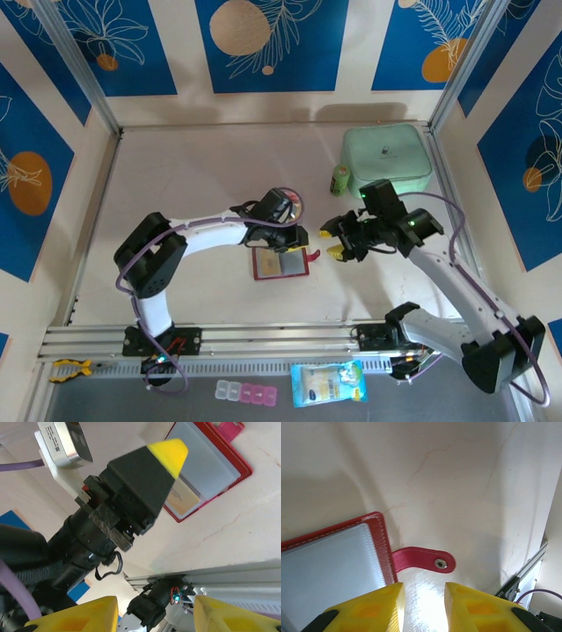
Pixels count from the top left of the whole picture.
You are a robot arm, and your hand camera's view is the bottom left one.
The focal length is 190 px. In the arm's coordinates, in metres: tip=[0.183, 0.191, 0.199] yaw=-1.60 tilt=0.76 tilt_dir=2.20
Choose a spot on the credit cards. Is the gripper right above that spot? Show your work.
Credit cards: at (184, 499)
Going straight down, the gripper lands at: (271, 453)
Error right in the picture: about -0.081 m
Error up in the picture: about -0.095 m
Picture right, in the arm's axes = (cos(yaw), sin(yaw)) = (cos(-1.60), sin(-1.60)) = (-0.029, -1.000)
Picture up, in the arm's axes = (-sin(yaw), cos(yaw)) = (1.000, -0.029)
Move = error right * picture right + error up * picture up = -0.081 * (-0.029, -1.000) + (-0.095) * (1.000, -0.029) = (-0.093, 0.084) m
Target = tip + move = (0.183, 0.191) + (-0.093, 0.084) = (0.090, 0.275) m
Length of the move = sqrt((-0.093)^2 + 0.084^2) = 0.125 m
Lined up (within 0.02 m)? 0.125 >= 0.02, so no
